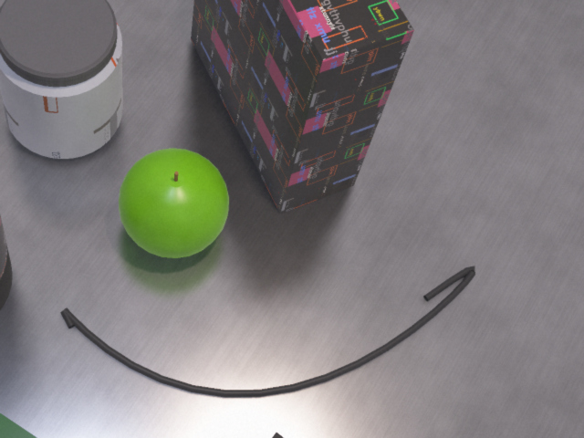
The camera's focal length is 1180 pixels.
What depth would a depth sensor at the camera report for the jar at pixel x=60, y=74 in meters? 0.745 m or so.
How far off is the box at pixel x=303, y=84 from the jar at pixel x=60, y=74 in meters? Straight line: 0.158 m.
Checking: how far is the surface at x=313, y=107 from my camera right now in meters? 0.712 m, roughly.
